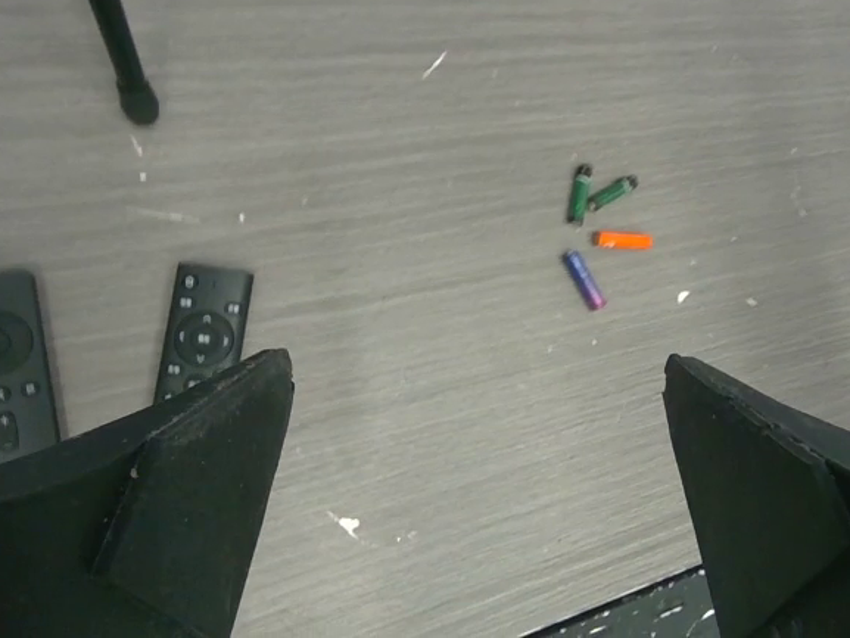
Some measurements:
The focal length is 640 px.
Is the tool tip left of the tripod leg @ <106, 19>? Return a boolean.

False

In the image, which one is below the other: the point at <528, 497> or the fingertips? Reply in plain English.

The point at <528, 497> appears below the fingertips in the image.

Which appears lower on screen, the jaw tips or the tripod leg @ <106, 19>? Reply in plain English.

The jaw tips are lower in the photo.

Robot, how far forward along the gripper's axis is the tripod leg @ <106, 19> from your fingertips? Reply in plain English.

The axial distance from the jaws to the tripod leg @ <106, 19> is 0.20 meters.

